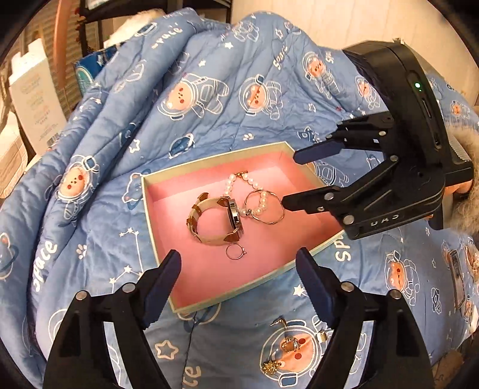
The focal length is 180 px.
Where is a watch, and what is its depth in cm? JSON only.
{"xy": [203, 203], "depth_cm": 21.6}
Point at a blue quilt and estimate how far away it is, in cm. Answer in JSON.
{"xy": [192, 88], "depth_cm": 24.0}
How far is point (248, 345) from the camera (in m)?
0.137
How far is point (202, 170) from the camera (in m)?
0.228
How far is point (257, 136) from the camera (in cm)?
33.0
